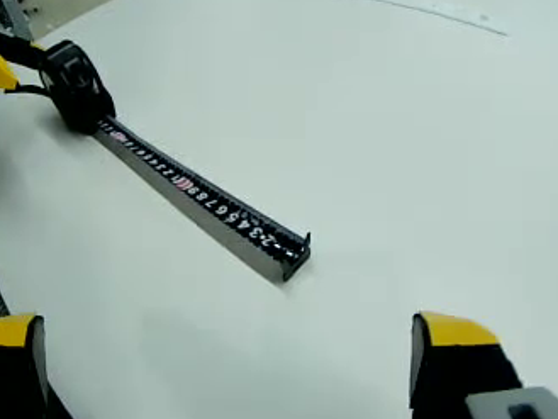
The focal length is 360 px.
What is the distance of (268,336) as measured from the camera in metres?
0.19

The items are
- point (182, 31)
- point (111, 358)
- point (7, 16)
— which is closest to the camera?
point (111, 358)

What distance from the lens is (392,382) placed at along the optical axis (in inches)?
6.62

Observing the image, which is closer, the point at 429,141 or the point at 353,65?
the point at 429,141

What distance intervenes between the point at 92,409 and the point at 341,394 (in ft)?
0.45

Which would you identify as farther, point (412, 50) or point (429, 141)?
point (412, 50)

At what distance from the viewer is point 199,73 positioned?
1.193 ft

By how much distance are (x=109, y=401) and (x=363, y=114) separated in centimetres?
28.4

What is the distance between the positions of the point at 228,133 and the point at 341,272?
156 millimetres

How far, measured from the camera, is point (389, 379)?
0.556ft

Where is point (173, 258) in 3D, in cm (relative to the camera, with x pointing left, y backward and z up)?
(6.7, -22.5, -3.3)

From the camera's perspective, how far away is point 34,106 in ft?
1.20

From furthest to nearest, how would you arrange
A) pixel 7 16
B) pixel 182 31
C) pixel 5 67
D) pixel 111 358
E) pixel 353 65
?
pixel 7 16 → pixel 182 31 → pixel 353 65 → pixel 5 67 → pixel 111 358

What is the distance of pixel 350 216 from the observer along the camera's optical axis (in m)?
0.23

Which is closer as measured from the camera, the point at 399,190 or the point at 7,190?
the point at 399,190

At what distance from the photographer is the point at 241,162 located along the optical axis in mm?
274

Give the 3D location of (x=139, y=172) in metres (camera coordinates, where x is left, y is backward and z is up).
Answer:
(0.111, -0.272, 0.028)

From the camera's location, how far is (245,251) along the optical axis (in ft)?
0.71

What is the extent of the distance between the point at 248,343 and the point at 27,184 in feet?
0.83

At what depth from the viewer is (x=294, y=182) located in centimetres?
25.7

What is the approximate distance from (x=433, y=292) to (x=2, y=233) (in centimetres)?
33.0

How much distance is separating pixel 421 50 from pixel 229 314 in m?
0.34

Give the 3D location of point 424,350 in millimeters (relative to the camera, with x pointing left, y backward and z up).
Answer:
(-43, -94, -42)
